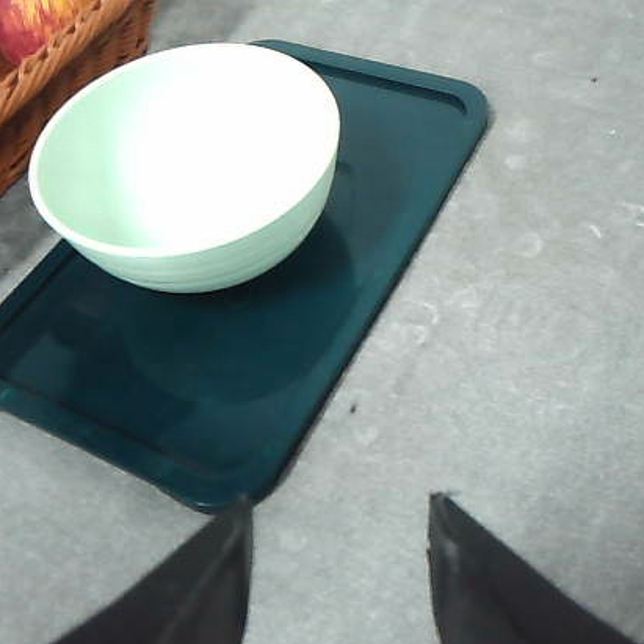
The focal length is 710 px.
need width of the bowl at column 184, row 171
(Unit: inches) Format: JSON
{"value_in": 5.1}
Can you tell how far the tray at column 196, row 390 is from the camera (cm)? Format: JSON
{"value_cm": 30.3}
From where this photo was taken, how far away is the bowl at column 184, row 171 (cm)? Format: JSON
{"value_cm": 35.5}
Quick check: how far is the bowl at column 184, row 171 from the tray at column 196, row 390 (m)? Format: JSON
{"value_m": 0.119}
